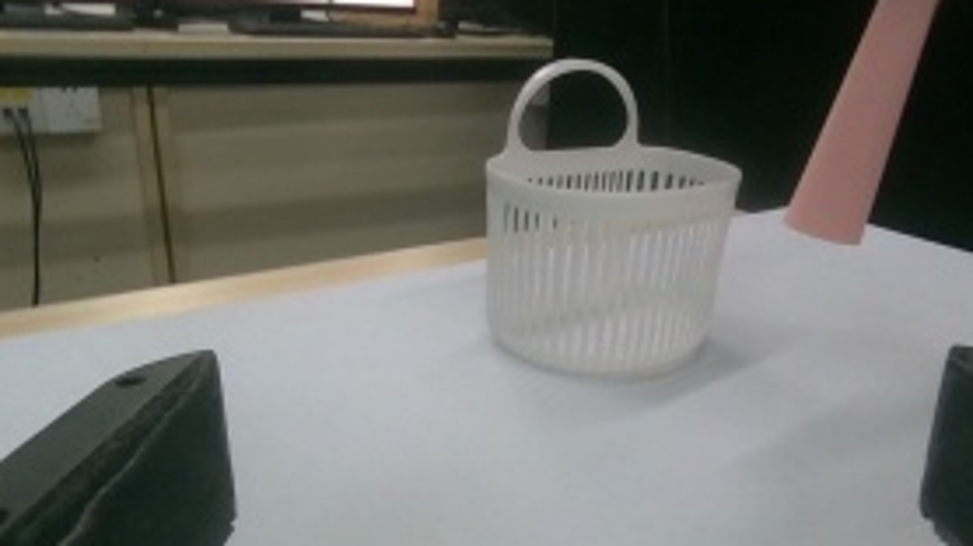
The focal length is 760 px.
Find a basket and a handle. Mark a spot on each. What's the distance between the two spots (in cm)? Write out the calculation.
Basket: pixel (607, 218), depth ≈ 33.5 cm
Handle: pixel (568, 64), depth ≈ 39.1 cm
Offset across the image ≈ 8.9 cm
Depth offset = 39.1 - 33.5 = 5.6 cm
Straight-line distance = √(offset across the image² + depth offset²) = √(8.9² + 5.6²) = 10.5 cm
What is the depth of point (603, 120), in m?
1.489
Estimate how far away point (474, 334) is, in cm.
41.1
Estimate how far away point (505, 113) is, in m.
1.763
